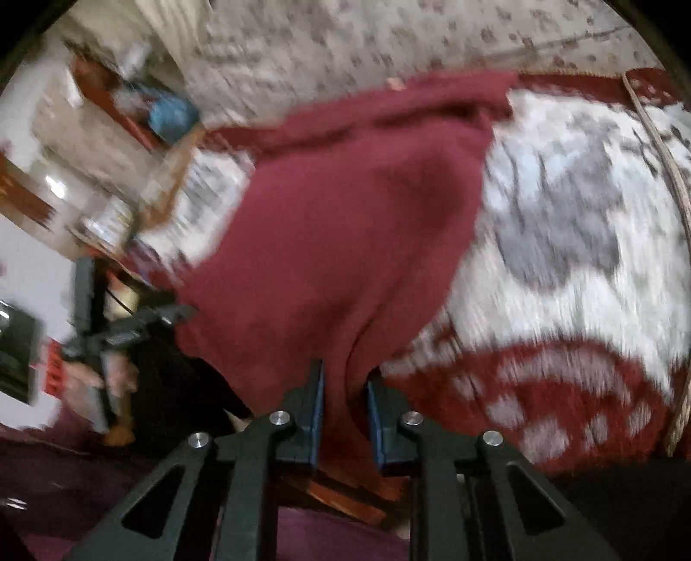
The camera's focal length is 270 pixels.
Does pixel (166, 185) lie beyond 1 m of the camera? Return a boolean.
False
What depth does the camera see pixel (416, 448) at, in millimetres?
69
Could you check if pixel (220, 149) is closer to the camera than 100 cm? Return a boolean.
True
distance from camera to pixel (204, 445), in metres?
0.063
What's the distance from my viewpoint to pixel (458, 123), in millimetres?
173
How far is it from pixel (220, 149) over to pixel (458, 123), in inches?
25.7
